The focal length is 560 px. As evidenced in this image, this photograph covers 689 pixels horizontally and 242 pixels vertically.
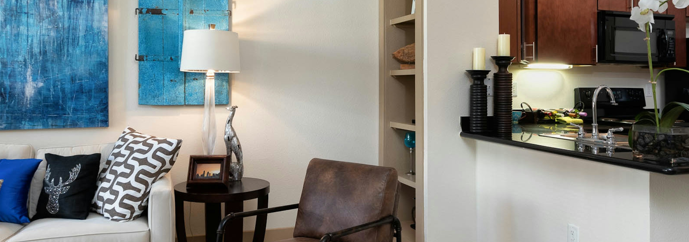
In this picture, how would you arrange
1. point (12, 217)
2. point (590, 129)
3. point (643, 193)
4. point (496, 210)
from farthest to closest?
point (590, 129) > point (496, 210) > point (12, 217) > point (643, 193)

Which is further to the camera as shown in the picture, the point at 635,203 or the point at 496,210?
the point at 496,210

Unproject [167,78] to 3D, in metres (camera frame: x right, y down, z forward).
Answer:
(-1.09, -0.26, 3.42)

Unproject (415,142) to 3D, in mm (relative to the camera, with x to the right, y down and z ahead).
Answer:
(431, 130, 3458)

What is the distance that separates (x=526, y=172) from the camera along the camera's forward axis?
2937 millimetres

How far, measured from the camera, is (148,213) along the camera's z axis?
2.57m

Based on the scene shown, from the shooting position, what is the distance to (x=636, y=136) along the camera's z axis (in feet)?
7.03

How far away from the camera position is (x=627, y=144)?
2.72 meters

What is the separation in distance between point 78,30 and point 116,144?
793 mm

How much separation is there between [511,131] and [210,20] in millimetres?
1907

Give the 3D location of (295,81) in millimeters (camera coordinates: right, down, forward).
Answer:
(-326, -257, 3728)

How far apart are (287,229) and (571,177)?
191cm

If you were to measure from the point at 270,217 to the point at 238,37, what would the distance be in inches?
48.1

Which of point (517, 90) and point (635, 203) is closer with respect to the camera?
point (635, 203)

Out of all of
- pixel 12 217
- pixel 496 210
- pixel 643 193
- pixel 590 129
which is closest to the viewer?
pixel 643 193

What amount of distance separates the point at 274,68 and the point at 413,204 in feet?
4.49

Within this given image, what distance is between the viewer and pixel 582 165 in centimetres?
256

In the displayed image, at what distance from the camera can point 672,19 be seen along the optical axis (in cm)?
435

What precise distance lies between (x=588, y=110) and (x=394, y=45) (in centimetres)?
164

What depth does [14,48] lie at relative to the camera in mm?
3141

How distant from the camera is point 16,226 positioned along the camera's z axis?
2.60 meters

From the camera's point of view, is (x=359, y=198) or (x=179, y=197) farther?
(x=179, y=197)

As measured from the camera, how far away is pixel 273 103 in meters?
3.68
